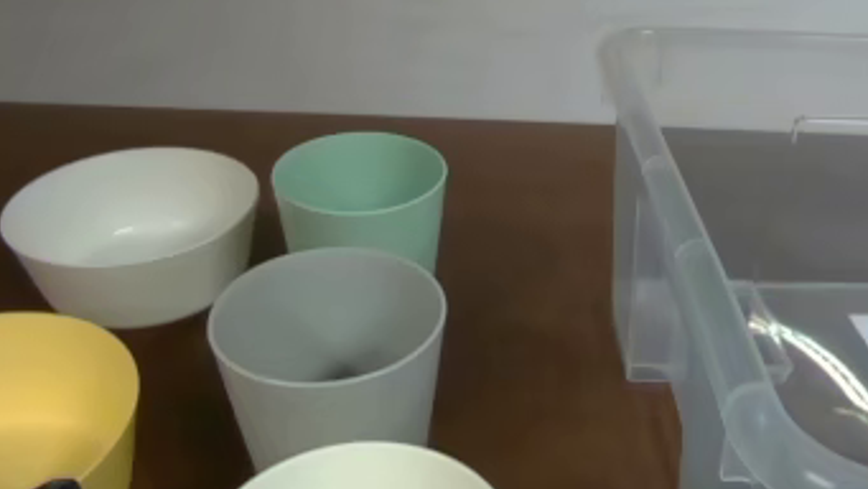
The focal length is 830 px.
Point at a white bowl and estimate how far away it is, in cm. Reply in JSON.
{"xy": [128, 225], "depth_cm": 45.1}
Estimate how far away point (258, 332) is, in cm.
29.0
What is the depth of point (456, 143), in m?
0.595
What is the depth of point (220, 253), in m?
0.391
